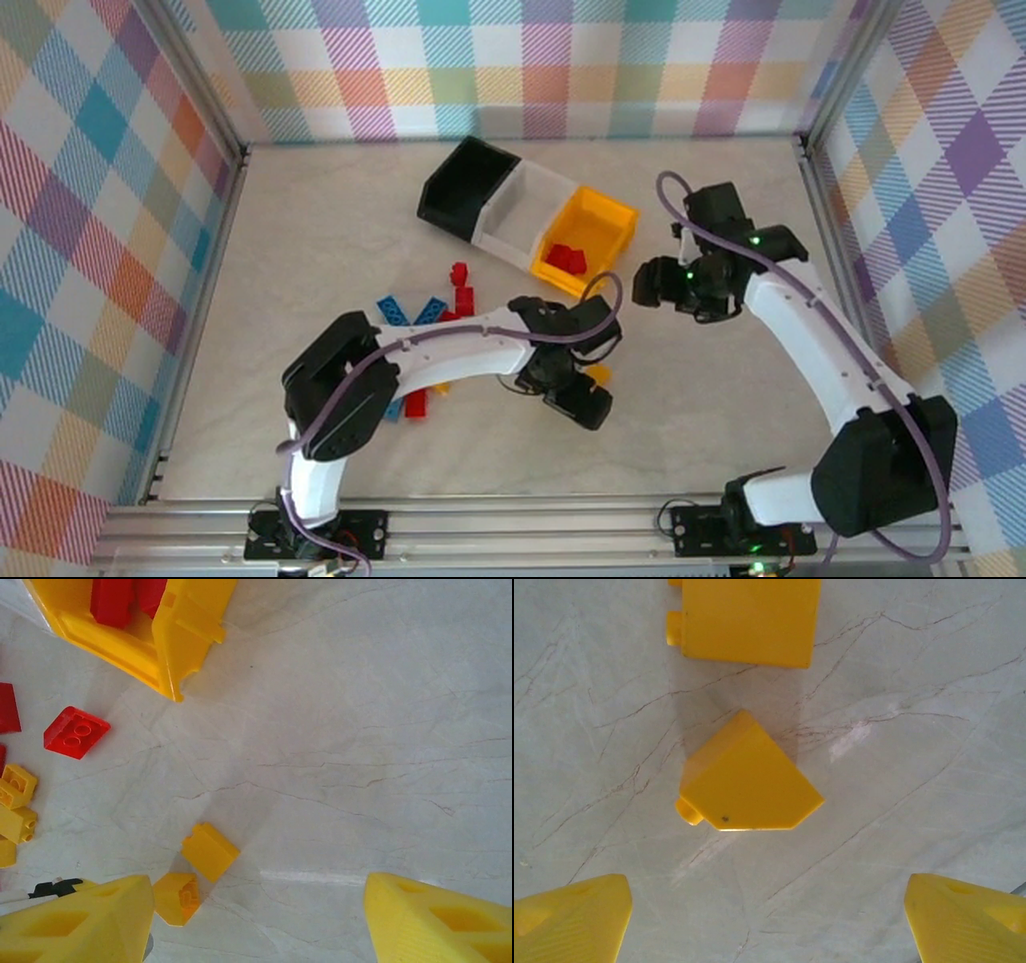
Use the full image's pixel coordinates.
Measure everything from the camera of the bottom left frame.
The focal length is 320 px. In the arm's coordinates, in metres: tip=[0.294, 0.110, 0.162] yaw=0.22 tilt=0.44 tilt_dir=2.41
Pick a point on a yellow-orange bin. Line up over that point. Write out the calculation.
Yellow-orange bin: at (171, 635)
Going straight down, the gripper lands at: (309, 797)
Offset right in the picture ≈ -0.072 m
Offset up in the picture ≈ 0.105 m
Picture right, in the arm's axes = (cos(yaw), sin(yaw)) = (cos(0.22), sin(0.22)) = (0.976, 0.218)
Picture up, in the arm's axes = (-sin(yaw), cos(yaw)) = (-0.218, 0.976)
Move = offset right · picture right + offset up · picture up = -0.072 · (0.976, 0.218) + 0.105 · (-0.218, 0.976) = (-0.093, 0.087) m
Goal = tip + move = (0.294, 0.110) + (-0.093, 0.087) = (0.201, 0.197) m
Distance to move = √((-0.093)² + 0.087²) = 0.127 m
Lined up before the move (within 0.02 m)? 0.127 ≥ 0.02, so no
